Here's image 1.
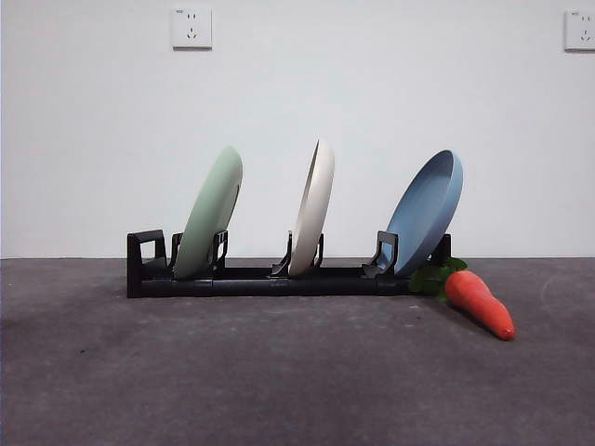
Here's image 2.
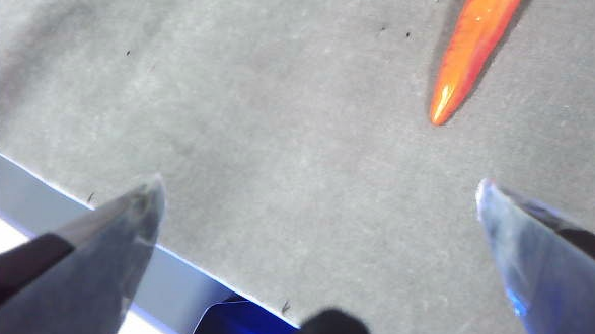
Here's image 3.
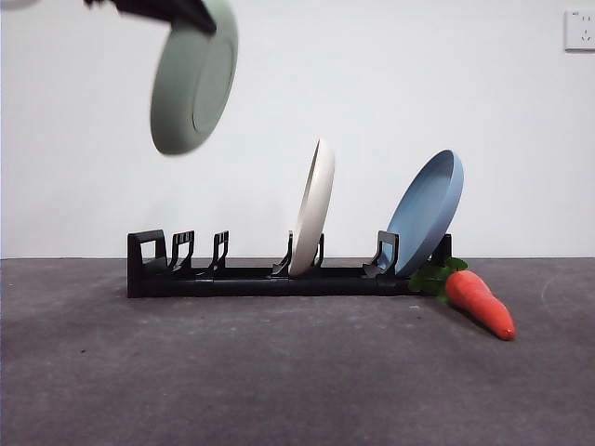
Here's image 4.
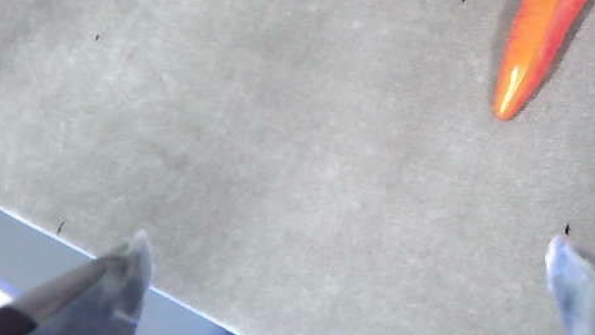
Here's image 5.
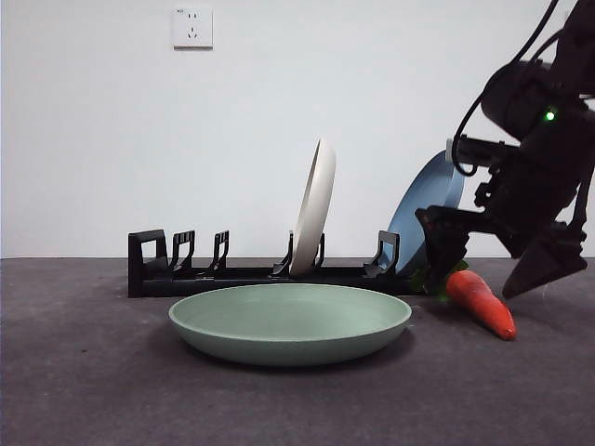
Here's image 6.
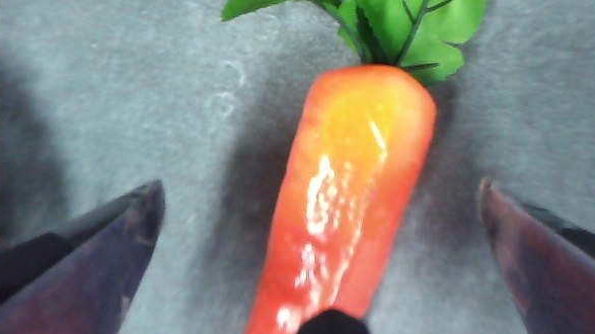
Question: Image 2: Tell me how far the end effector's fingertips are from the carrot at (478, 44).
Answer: 26.3 centimetres

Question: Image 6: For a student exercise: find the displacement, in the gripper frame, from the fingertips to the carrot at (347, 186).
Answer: Right: 0.6 centimetres; up: 0.8 centimetres; back: 1.0 centimetres

